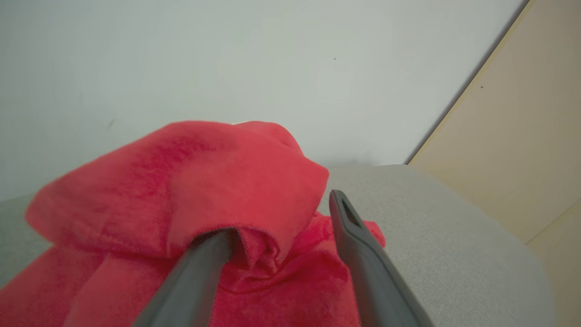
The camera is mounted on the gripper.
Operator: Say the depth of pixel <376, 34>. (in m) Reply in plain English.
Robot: Pixel <376, 34> sits 0.419 m from the camera.
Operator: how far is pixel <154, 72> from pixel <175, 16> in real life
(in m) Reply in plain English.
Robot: Measured in 3D, the distance from pixel <175, 16> to pixel <154, 72> is 0.074 m.
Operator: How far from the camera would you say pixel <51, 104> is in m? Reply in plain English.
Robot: The distance between the camera and pixel <51, 104> comes out to 0.250 m.
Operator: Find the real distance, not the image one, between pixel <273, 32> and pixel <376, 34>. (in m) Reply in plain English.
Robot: The distance of pixel <273, 32> from pixel <376, 34> is about 0.216 m.
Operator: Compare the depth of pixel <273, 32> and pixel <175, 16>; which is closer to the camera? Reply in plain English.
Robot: When pixel <273, 32> and pixel <175, 16> are compared by distance to the camera, the closer is pixel <175, 16>.
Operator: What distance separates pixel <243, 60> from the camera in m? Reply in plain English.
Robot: The picture puts pixel <243, 60> at a depth of 0.342 m.
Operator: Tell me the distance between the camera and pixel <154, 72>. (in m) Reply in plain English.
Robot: The z-distance from the camera to pixel <154, 72> is 0.289 m.
